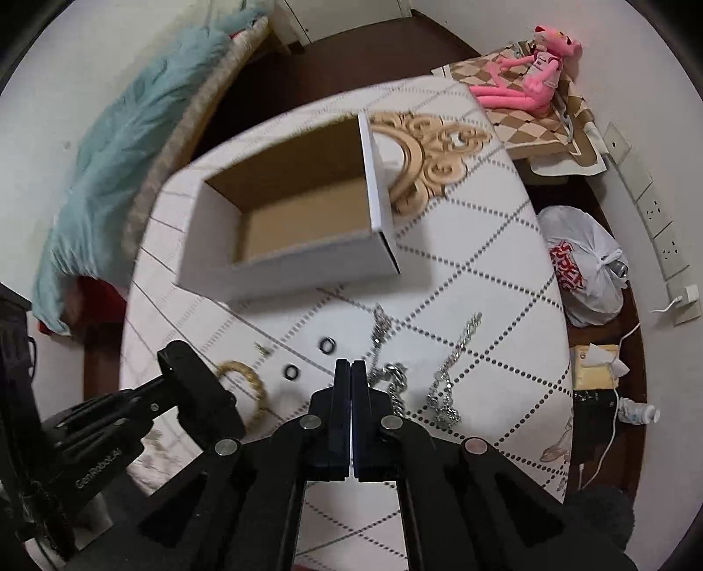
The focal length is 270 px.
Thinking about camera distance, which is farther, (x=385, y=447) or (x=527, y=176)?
(x=527, y=176)

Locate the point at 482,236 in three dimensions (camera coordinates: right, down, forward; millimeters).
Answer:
(106, -50, 195)

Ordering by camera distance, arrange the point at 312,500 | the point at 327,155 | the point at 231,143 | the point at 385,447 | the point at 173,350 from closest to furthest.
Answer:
the point at 385,447 < the point at 173,350 < the point at 312,500 < the point at 327,155 < the point at 231,143

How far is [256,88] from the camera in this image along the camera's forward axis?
4.481ft

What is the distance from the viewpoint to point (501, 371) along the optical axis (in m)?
0.165

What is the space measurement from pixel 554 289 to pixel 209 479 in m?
0.230

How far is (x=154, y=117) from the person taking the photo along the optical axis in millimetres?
477

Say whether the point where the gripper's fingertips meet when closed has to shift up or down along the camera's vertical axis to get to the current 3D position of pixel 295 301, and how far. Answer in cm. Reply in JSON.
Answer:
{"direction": "up", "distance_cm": 3.5}

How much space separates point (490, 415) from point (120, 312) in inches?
35.67

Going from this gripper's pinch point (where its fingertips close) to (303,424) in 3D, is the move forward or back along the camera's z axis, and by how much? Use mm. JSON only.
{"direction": "back", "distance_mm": 53}

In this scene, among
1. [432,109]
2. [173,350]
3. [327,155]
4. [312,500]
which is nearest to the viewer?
[173,350]

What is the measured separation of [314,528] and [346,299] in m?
0.207

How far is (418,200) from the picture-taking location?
0.731ft

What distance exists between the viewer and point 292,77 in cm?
125.0

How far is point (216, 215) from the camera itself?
9.97 inches

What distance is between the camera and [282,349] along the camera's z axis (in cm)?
22.8

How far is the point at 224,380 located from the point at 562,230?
2.178 ft

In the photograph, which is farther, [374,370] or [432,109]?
[432,109]

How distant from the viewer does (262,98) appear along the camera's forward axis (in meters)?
1.260

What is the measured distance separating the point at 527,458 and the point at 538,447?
11 mm

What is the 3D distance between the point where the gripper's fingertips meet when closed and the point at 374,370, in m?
0.071

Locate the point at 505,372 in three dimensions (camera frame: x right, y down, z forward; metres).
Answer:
(0.110, 0.052, 0.163)

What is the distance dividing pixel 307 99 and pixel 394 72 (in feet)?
1.502

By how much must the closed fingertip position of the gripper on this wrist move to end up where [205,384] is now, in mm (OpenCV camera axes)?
(-84, 13, 5)

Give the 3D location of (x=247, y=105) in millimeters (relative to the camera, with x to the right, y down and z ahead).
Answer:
(-648, -1225, 1299)

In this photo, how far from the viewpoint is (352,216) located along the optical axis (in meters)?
0.239

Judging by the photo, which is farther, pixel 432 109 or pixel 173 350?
pixel 432 109
